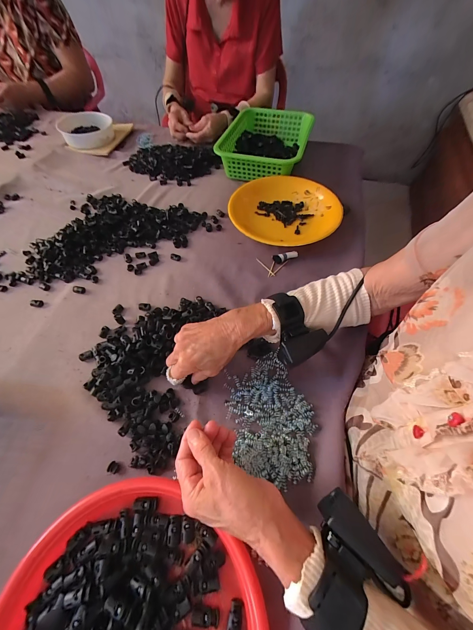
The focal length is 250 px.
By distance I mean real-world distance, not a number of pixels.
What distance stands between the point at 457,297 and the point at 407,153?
1673 mm

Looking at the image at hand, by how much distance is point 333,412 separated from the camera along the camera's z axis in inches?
13.46

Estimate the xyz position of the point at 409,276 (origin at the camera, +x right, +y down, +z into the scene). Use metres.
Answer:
(0.192, -0.042, 0.273)

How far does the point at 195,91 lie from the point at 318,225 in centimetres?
76.6

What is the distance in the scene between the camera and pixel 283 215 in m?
0.574

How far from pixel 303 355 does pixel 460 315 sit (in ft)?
0.550

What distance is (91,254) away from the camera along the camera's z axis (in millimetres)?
517

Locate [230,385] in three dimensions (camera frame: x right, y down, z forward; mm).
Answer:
(-9, 106, 370)

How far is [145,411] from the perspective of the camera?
348 millimetres

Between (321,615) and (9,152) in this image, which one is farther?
(9,152)

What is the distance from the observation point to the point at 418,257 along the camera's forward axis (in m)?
0.255

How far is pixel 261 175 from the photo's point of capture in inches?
25.46

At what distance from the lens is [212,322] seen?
0.330 meters

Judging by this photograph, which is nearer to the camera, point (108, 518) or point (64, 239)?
point (108, 518)

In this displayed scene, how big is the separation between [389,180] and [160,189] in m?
1.524

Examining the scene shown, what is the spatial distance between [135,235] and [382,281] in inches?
19.07

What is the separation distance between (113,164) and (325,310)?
2.560ft

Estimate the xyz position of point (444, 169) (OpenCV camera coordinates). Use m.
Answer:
(1.055, -0.736, 1.251)

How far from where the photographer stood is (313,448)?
1.053ft

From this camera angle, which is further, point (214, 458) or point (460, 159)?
point (460, 159)

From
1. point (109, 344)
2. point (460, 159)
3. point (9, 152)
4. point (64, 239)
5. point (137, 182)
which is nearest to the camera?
point (109, 344)

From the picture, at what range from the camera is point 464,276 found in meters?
0.211

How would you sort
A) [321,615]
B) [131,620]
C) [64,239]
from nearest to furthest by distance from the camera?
[321,615] → [131,620] → [64,239]
